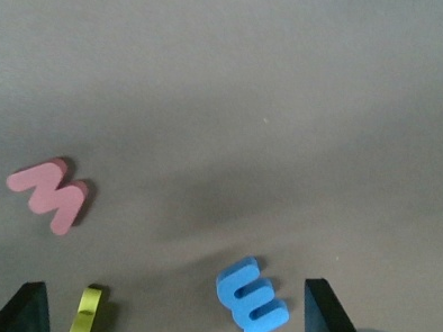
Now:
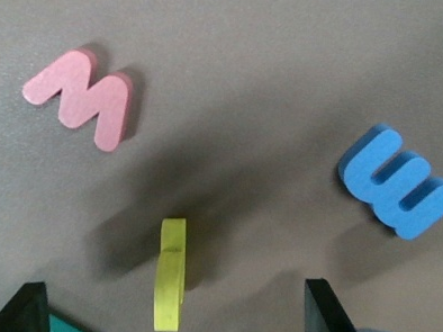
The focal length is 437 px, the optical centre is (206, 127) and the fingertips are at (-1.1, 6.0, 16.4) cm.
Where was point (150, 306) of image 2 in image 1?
out of view
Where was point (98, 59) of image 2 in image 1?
[68, 168]
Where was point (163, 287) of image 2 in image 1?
out of view
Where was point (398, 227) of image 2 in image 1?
[246, 329]
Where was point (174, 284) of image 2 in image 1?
out of view
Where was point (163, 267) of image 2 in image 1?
[76, 325]
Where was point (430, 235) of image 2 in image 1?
out of view
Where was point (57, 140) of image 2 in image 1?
[23, 217]
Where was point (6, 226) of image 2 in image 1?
out of view
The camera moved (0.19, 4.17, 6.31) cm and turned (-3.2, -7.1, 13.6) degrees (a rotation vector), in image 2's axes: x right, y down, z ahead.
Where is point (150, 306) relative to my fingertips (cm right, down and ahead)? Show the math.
Same point in image 1: out of view, so can't triangulate
Depth by eye ≈ 17.0 cm
Right of the camera = (x − centre x) × depth ÷ focal length = (150 − 206) × 17.0 ÷ 437 = -2.2 cm
Down from the camera = (y − centre y) × depth ÷ focal length = (306 − 127) × 17.0 ÷ 437 = 7.0 cm
Offset = (right, down, depth) − fingertips = (-2.2, 7.0, 17.0) − (-1.1, 6.0, 16.4) = (-1.1, 1.0, 0.6) cm
If I closed now, would that point be between the fingertips? maybe
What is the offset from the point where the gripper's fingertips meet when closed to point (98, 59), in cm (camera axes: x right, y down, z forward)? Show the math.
Same point in image 1: (68, 168)
Lens distortion: small
Without the rotation = (68, 168) rotated by (3.2, 7.1, -13.6) degrees = (136, 167)
Shift in y = 167 − 59 = 108 px
Pixels from centre = 167 − 127 = 40 px
Depth = (focal length × move down − pixels from centre × move ahead) ÷ shift = (437 × 4.17 − 40 × 6.31) ÷ 108 = (1822.29 − 252.4) ÷ 108 = 1569.89 ÷ 108 = 14.5 cm
Right of the camera = (x − centre x) × depth ÷ focal length = (98 − 206) × 14.5 ÷ 437 = -3.6 cm
Down from the camera = (y − centre y) × depth ÷ focal length = (59 − 127) × 14.5 ÷ 437 = -2.3 cm
Offset = (right, down, depth) − fingertips = (-3.6, -2.3, 14.5) − (-1.1, 6.0, 16.4) = (-2.5, -8.3, -1.9) cm
If I closed now, would that point be between the fingertips? no
